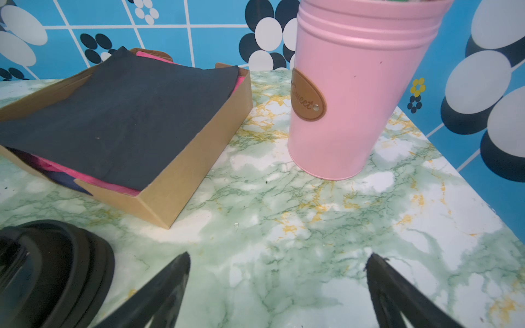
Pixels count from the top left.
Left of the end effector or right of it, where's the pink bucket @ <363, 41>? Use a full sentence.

For alignment with the pink bucket @ <363, 41>, the direction of travel is right.

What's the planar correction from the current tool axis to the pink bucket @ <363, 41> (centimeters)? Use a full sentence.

Aligning the claw with the pink bucket @ <363, 41> in the gripper's own frame takes 5.5 cm to the right and 9.7 cm up.

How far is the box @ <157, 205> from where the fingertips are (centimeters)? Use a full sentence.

From the fingertips, the distance to the box @ <157, 205> comes to 11.3 cm.

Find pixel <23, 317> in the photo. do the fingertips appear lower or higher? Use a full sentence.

The fingertips are higher in the photo.

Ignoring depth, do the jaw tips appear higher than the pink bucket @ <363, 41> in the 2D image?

No.

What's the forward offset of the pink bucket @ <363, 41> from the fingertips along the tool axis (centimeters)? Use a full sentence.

Depth-wise, along the approach, the pink bucket @ <363, 41> lies in front of the fingers by 7.0 cm.

